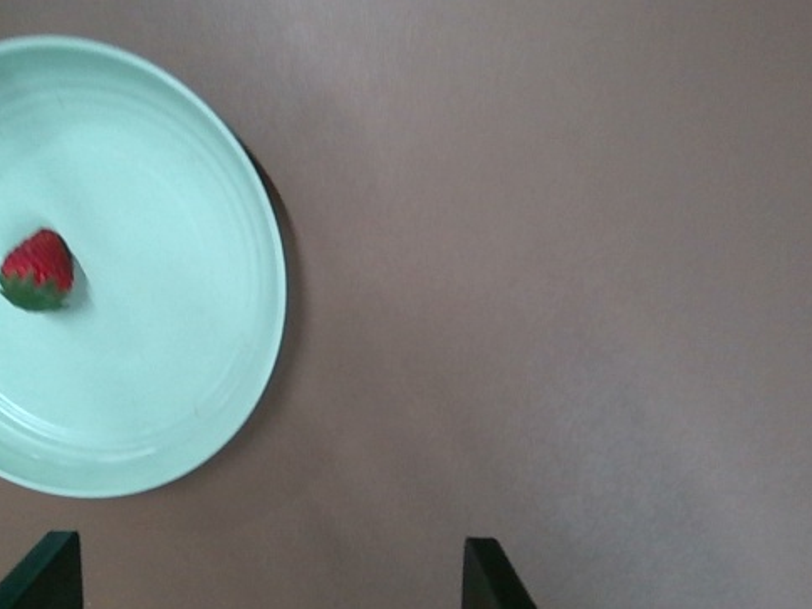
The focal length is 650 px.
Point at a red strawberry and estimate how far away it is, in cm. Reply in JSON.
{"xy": [37, 269], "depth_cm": 27.9}
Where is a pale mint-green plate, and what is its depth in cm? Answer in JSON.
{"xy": [104, 396], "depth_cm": 31.1}
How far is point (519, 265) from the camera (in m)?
0.28
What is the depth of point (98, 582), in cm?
34.1
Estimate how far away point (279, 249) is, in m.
0.27
